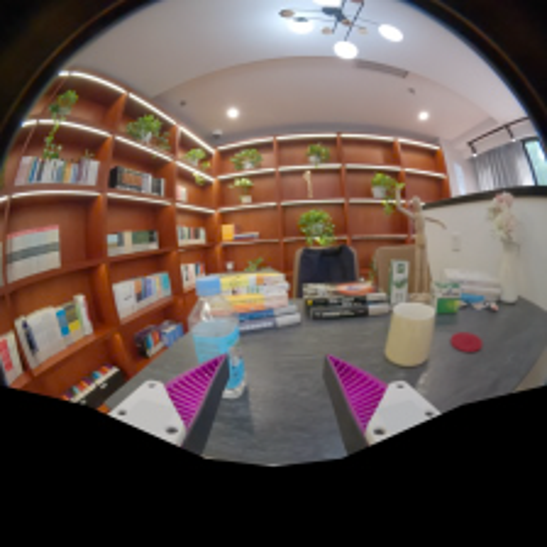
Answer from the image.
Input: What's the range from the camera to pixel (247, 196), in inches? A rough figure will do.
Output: 100 inches.
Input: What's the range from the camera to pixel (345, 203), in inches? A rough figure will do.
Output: 91 inches.
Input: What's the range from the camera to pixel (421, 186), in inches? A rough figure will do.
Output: 87 inches.
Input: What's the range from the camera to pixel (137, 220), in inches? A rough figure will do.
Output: 63 inches.
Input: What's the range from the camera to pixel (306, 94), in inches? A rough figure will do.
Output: 62 inches.
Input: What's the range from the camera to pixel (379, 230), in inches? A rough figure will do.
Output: 95 inches.
